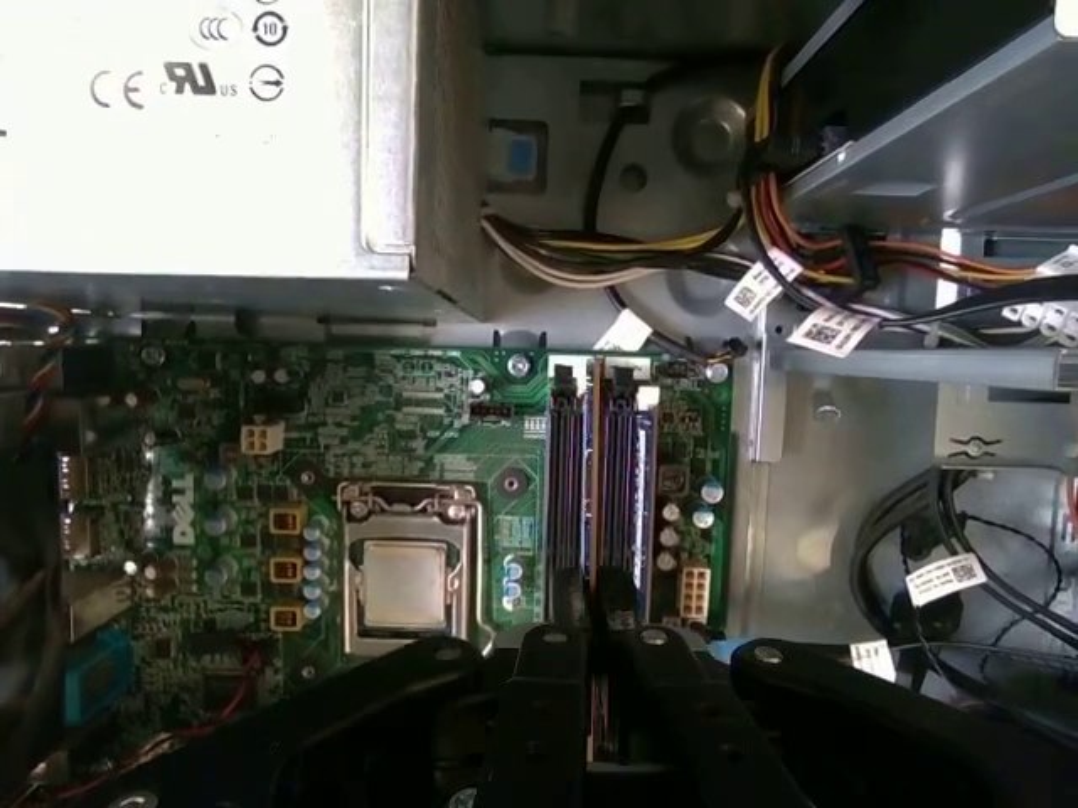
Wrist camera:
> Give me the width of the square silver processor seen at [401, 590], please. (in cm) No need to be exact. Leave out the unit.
3
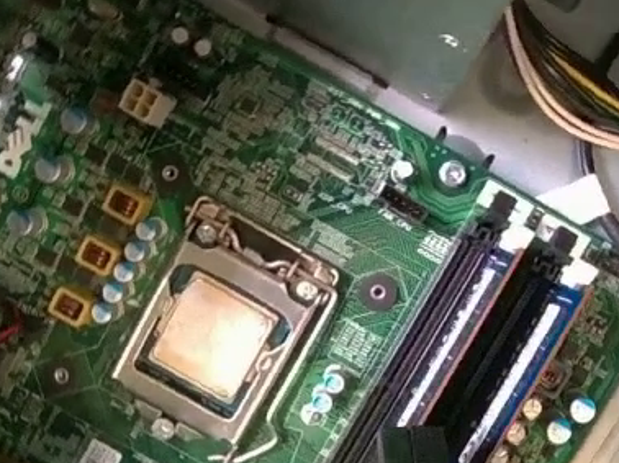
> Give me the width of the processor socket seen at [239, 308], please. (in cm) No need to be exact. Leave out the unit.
5
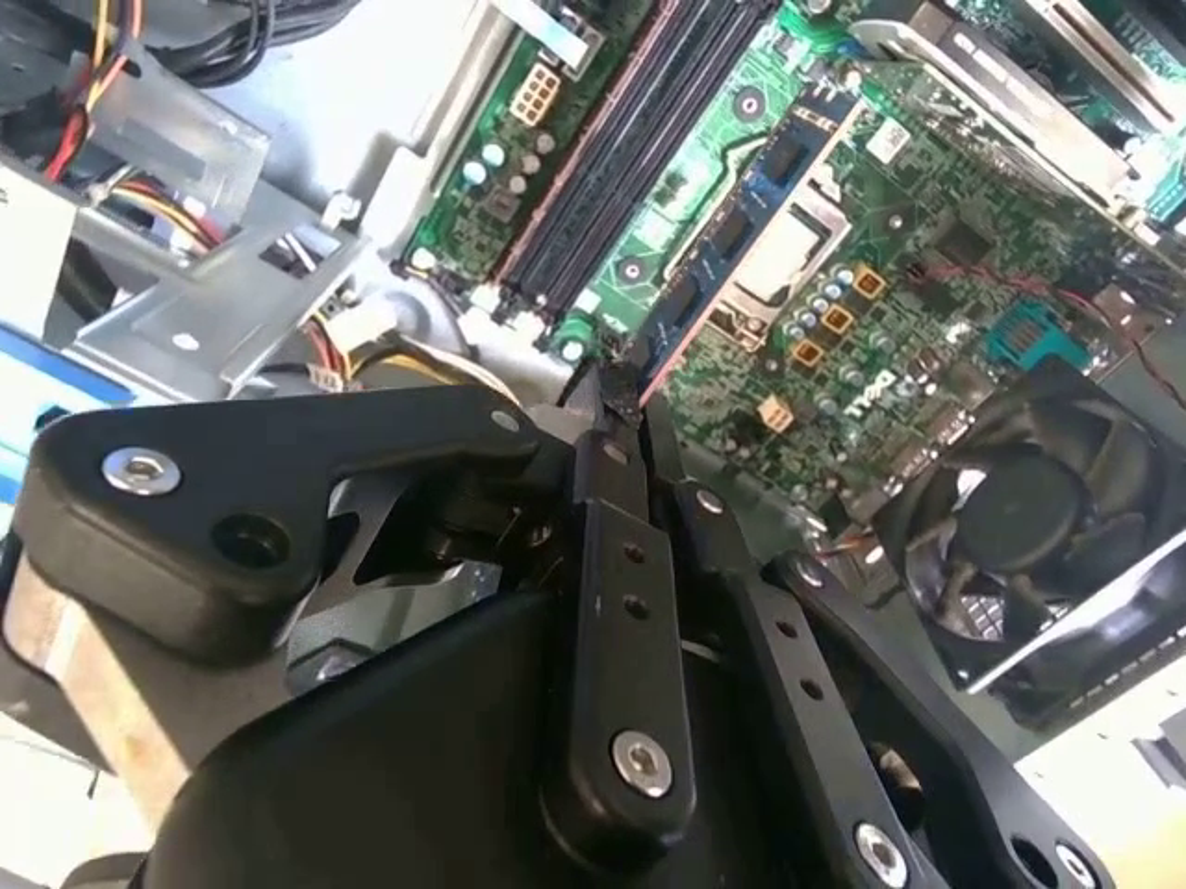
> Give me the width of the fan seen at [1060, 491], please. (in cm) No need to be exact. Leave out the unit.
9
